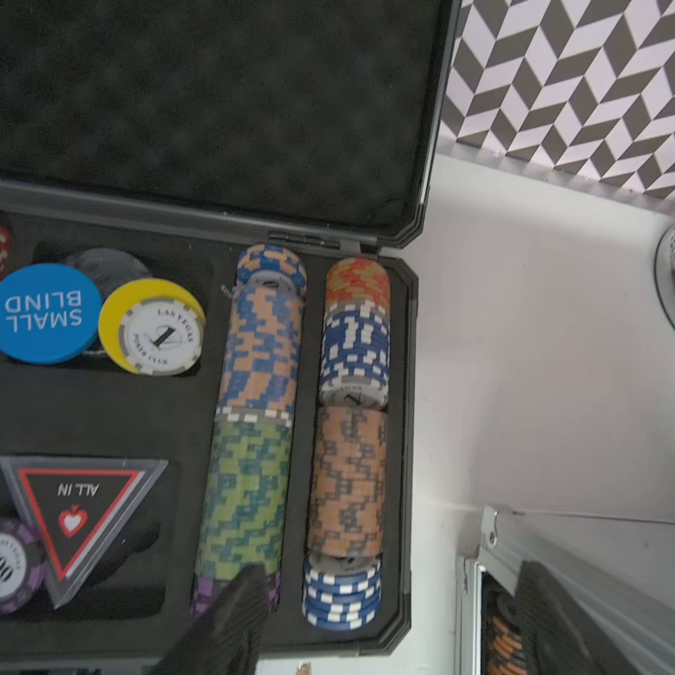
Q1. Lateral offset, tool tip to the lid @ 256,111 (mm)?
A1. left by 55 millimeters

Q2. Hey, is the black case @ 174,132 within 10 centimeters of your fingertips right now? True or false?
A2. false

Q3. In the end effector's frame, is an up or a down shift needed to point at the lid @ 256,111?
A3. up

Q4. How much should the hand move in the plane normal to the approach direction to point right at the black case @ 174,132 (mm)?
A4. left by 102 millimeters, up by 92 millimeters

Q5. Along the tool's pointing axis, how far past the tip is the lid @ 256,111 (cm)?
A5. 18.5 centimeters

